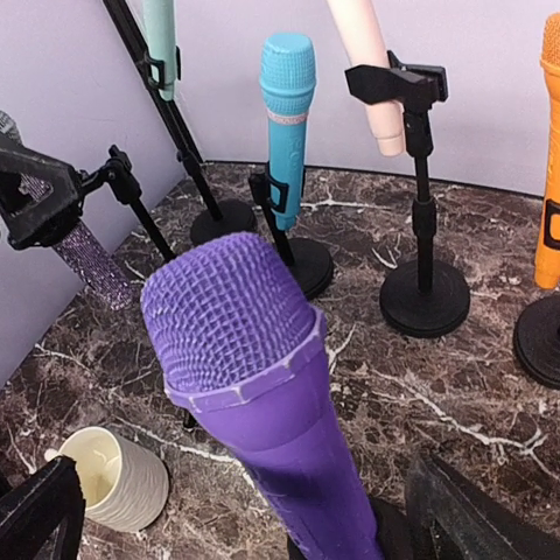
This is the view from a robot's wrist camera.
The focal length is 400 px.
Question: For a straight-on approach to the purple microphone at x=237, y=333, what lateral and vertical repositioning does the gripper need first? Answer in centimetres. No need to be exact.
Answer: Left 0 cm / up 4 cm

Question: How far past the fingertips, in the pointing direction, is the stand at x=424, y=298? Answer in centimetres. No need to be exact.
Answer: About 31 cm

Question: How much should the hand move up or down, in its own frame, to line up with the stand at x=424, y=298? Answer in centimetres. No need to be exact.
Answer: Down 11 cm

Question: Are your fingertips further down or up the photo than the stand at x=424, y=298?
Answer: Down

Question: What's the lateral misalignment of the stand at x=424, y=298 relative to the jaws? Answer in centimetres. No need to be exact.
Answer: Right 20 cm

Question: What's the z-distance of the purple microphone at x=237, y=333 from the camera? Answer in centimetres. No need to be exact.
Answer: About 9 cm

